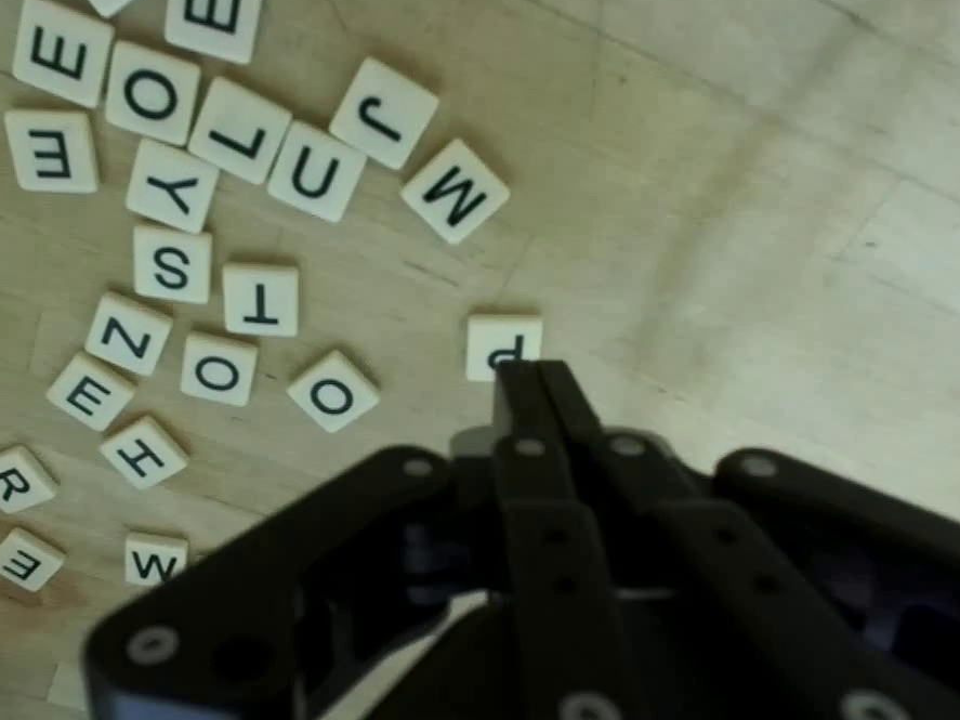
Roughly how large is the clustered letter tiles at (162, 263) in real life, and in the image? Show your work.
Actual size ~ 1.9 cm
Endpoints: (133, 260), (210, 270)
Apparent size = sqrt((210 - 133)**2 + (270 - 260)**2) = 78 px
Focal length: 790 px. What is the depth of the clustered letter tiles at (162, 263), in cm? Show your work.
Distance = focal length * actual size / apparent size = 790 * 1.9 / 78 = 19.2 cm
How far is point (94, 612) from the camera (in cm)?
26.6
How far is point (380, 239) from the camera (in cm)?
19.5
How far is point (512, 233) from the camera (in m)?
0.192
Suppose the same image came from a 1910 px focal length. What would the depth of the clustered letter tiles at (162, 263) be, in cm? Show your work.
Distance = focal length * actual size / apparent size = 1910 * 1.9 / 78 = 46.5 cm
